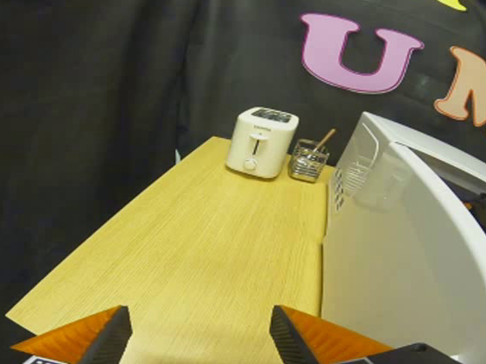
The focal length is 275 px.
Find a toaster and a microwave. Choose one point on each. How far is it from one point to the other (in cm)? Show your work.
Toaster: at (262, 142), depth: about 54.1 cm
Microwave: at (385, 163), depth: about 28.3 cm
Gap in the image plane: about 13.9 cm
Depth gap = 54.1 - 28.3 = 25.8 cm
Distance = sqrt(gap in the image plane^2 + depth gap^2) = sqrt(13.9^2 + 25.8^2) = 29.3 cm
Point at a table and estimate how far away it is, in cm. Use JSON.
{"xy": [205, 258], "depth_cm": 37.5}
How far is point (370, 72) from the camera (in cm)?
52.2
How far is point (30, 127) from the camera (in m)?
0.36
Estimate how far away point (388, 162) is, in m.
0.28
